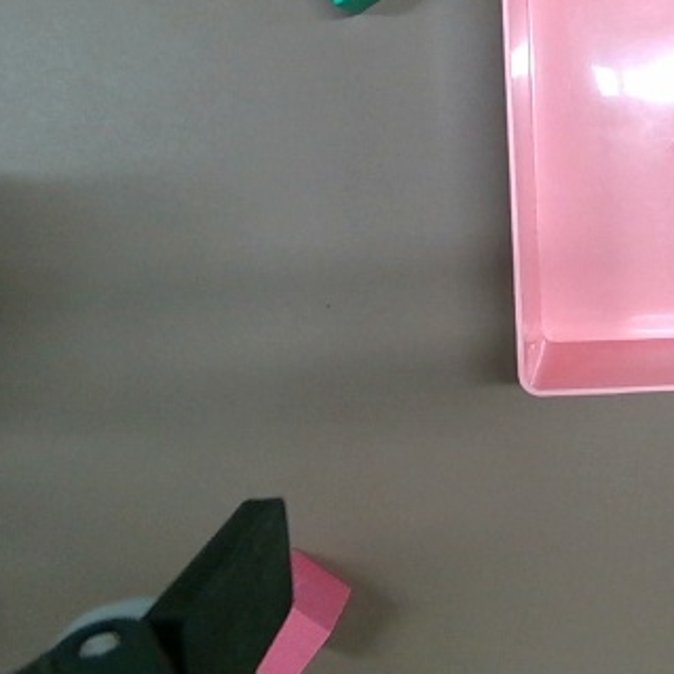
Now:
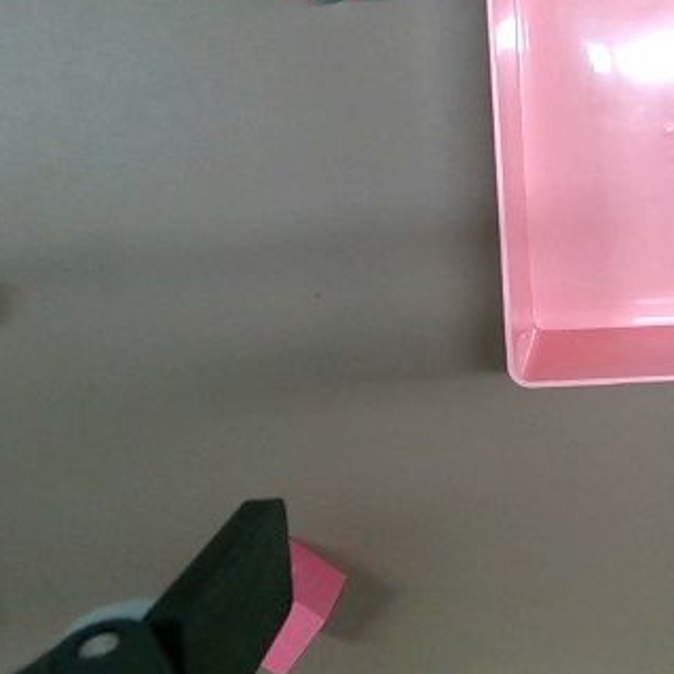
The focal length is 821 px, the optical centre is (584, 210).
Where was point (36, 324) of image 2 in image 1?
[48, 332]
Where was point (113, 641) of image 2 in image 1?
on the gripper
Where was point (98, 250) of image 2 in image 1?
[111, 259]
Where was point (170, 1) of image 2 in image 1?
[189, 13]
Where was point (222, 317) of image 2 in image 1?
[234, 327]
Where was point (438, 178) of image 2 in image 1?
[450, 190]
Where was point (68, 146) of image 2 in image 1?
[85, 156]
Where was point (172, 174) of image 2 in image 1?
[187, 184]
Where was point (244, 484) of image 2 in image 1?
[251, 495]
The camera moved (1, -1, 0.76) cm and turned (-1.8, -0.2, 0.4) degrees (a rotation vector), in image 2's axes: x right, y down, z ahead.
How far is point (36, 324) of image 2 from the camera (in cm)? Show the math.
In image 1: (48, 332)
Lens distortion: small
Without the rotation = (48, 332) rotated by (1.8, 0.2, -0.4) degrees = (55, 309)
Disparity in x = 55 - 36 = 19 px
Pixels from centre = 55 - 584 = -529 px
Depth = (focal length · move right - pixels from centre · move ahead) / disparity = (821 · 1 - (-529) · 0.76) / 19 = (821 - (-402.04)) / 19 = 1223.04 / 19 = 64.4 cm
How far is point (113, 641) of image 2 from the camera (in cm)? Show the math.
In image 1: it moves with the camera, so can't triangulate
Depth by eye ≈ 10.4 cm
